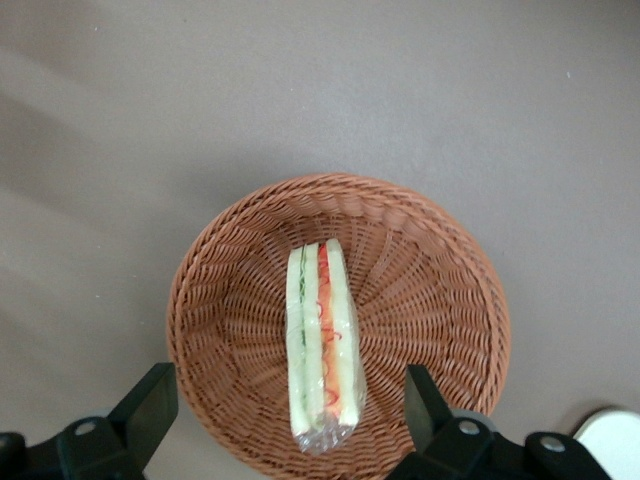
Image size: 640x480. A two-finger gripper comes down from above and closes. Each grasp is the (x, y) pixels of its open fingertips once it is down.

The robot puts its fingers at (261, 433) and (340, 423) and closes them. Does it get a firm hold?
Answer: No

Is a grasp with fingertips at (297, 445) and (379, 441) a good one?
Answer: No

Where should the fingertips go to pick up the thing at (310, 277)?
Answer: [[268, 373], [381, 364]]

